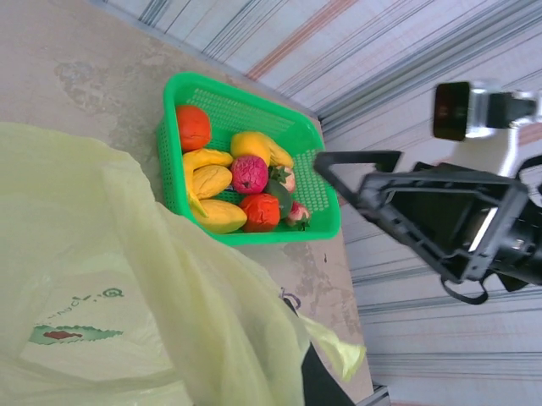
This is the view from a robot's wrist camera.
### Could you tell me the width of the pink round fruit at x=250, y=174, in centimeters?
6.3 centimetres

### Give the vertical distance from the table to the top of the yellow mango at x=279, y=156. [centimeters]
5.7 centimetres

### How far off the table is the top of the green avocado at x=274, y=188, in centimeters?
6.4 centimetres

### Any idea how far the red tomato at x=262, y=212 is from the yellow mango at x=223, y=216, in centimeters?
8.4 centimetres

